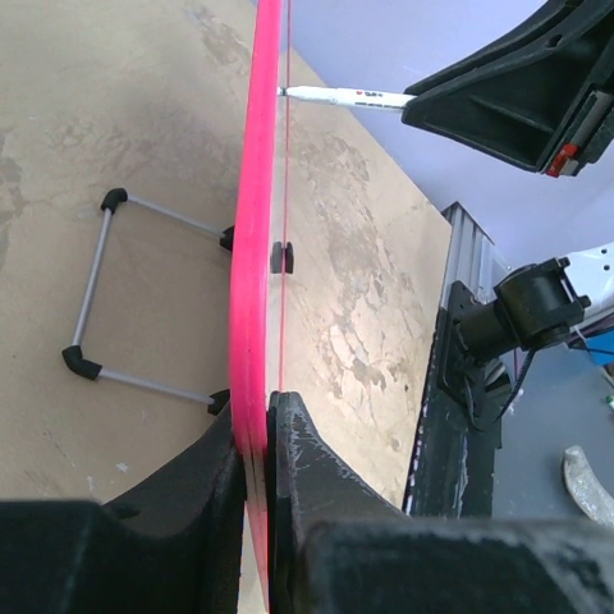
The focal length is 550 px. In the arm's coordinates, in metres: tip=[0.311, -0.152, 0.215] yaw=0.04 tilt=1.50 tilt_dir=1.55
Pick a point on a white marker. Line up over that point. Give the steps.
White marker: at (340, 96)
Going straight down, the gripper lands at: (31, 550)
Error right in the image: about 0.047 m
Error up in the image: about 0.207 m
Image right, in the arm's axes = (cos(yaw), sin(yaw)) = (cos(0.04), sin(0.04)) = (0.999, 0.040)
Image up, in the arm's axes = (-sin(yaw), cos(yaw)) = (-0.040, 0.999)
Move = error right * image right + error up * image up = 0.047 * (0.999, 0.040) + 0.207 * (-0.040, 0.999) = (0.039, 0.209) m
Target = tip + move = (0.311, -0.152) + (0.039, 0.209) = (0.350, 0.057) m
Length of the move = sqrt(0.039^2 + 0.209^2) = 0.213 m
Lined up to begin with (within 0.02 m)? 0.213 >= 0.02, so no
